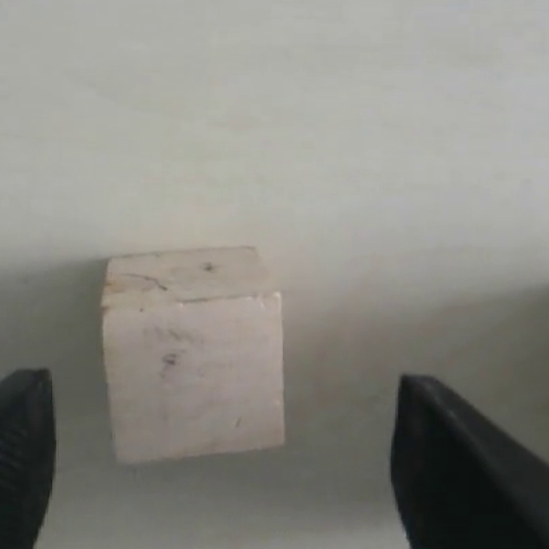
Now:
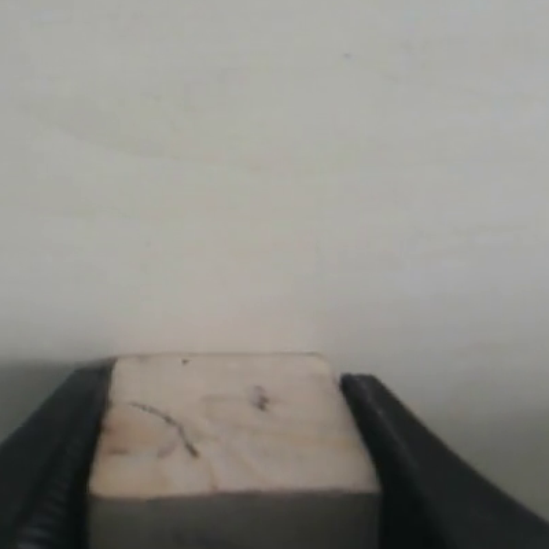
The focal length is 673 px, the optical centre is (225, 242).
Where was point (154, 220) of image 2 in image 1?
[146, 157]
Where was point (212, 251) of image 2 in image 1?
[184, 181]
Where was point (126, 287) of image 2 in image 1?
[125, 204]
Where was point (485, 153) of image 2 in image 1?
[367, 119]
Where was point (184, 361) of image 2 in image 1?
[157, 255]
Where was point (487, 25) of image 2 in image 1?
[367, 35]
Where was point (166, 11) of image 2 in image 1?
[160, 15]
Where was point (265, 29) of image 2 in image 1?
[224, 30]
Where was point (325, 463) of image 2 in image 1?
[255, 282]
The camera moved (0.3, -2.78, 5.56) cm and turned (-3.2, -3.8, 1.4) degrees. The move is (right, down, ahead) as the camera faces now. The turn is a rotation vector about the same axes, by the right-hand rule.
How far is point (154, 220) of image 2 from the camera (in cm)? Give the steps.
In image 1: (146, 157)
Lens distortion: small
Corrected for the turn = (146, 157) rotated by (3.2, 3.8, -1.4) degrees = (188, 121)
Disparity in y = 121 - 220 = -99 px
Pixels from centre = 121 - 242 = -121 px
Depth = (focal length × move down - pixels from centre × move ahead) / disparity = (673 × (-2.78) - (-121) × 5.56) / (-99) = (-1870.94 - (-672.76)) / (-99) = -1198.18 / (-99) = 12.1 cm
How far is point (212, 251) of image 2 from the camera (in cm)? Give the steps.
In image 1: (184, 181)
Lens distortion: small
Corrected for the turn = (184, 181) rotated by (3.2, 3.8, -1.4) degrees = (227, 143)
Disparity in y = 143 - 251 = -108 px
Pixels from centre = 143 - 242 = -99 px
Depth = (focal length × move down - pixels from centre × move ahead) / disparity = (673 × (-2.78) - (-99) × 5.56) / (-108) = (-1870.94 - (-550.44)) / (-108) = -1320.5 / (-108) = 12.2 cm
